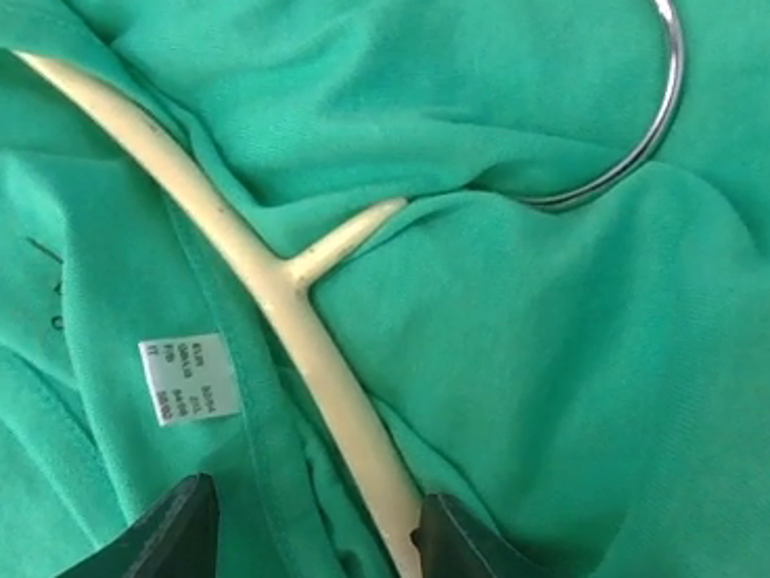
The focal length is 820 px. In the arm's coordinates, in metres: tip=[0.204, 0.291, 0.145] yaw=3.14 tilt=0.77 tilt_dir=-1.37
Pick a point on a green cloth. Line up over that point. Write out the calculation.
Green cloth: pixel (699, 384)
Spot straight below the gripper: (310, 509)
Error right in the picture ≈ 0.064 m
Error up in the picture ≈ 0.023 m
Picture right, in the arm's axes = (cos(yaw), sin(yaw)) = (cos(3.14), sin(3.14)) = (-1.000, 0.002)
Picture up, in the arm's axes = (-sin(yaw), cos(yaw)) = (-0.002, -1.000)
Move = error right * picture right + error up * picture up = 0.064 * (-1.000, 0.002) + 0.023 * (-0.002, -1.000) = (-0.064, -0.023) m
New position = tip + move = (0.204, 0.291) + (-0.064, -0.023) = (0.140, 0.268) m
Distance to move = sqrt((-0.064)^2 + (-0.023)^2) = 0.068 m
Lined up before the move (within 0.02 m)? 0.068 >= 0.02, so no
